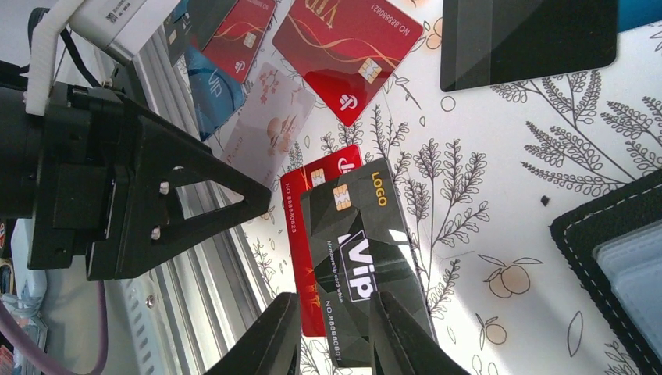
Q1. Getting the blue card at 217,93 to the card holder at 621,214 means moving it which way on screen, right or left?
A1. Right

Q2. Would the fingertips end up beyond the blue card at 217,93 if the gripper moved forward exactly 30 cm? True or false?
A2. True

Q3. In image coordinates, must the card holder at 621,214 move up or down to reach the red VIP card at 343,39?
A3. Up

Q4. Across the image, toward the red VIP card at 343,39, which way does the blue card at 217,93 need to go? Left or right?
A4. Right

Q5. Which way, closer to the camera or farther from it, must the red VIP card at 343,39 be carried to arrive at the card holder at 621,214?
A5. Closer

Q6. Does the black Vip card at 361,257 fall outside a 1.2 cm band around the gripper's pointing axis? (Note: this means strictly more than that distance away.)
True or false?
A6. True

Q7. Which way in the image, up or down, should the robot move the blue card at 217,93 to put it at the black Vip card at 361,257?
A7. Down

